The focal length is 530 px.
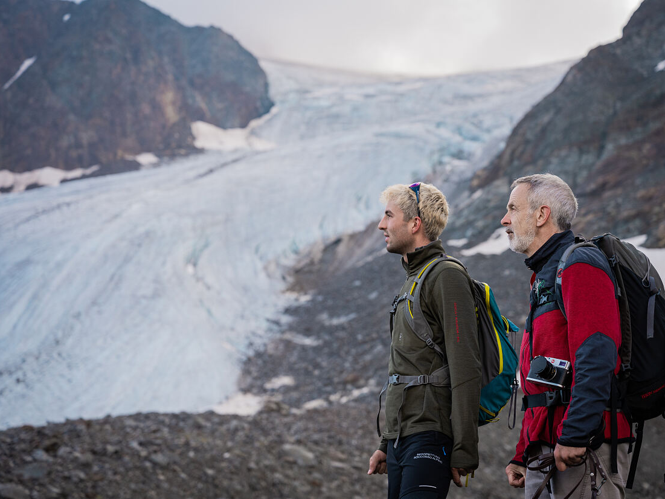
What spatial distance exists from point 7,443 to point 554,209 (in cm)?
646

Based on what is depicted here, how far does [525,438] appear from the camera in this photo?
2.39 meters

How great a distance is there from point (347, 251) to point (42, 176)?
23.4 m

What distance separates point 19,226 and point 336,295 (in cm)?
1447

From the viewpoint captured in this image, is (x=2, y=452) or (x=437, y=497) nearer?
(x=437, y=497)

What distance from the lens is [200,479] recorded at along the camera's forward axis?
5.56 metres

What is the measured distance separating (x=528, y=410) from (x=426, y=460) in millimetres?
527

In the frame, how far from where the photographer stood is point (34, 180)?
3502cm

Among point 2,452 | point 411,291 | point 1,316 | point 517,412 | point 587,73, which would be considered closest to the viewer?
point 411,291

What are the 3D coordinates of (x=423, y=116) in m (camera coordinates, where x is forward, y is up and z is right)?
(36.86, 9.30, 6.34)

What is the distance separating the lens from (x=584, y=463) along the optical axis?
210 cm

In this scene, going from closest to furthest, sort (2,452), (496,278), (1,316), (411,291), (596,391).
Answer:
1. (596,391)
2. (411,291)
3. (2,452)
4. (496,278)
5. (1,316)

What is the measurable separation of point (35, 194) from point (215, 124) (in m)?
17.3

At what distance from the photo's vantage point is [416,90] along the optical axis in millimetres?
42046

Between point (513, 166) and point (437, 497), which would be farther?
point (513, 166)

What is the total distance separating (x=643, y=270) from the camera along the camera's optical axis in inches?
85.8

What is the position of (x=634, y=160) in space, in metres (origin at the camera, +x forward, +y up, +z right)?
(18.16, 3.06, 10.44)

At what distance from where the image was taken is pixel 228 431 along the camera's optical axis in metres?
7.64

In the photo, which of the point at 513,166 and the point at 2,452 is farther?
the point at 513,166

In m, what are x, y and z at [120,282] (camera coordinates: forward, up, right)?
(19.82, -1.23, -7.90)

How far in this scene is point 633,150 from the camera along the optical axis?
1847 cm

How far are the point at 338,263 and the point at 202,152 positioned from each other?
21.4 m

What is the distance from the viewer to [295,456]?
6.43 m
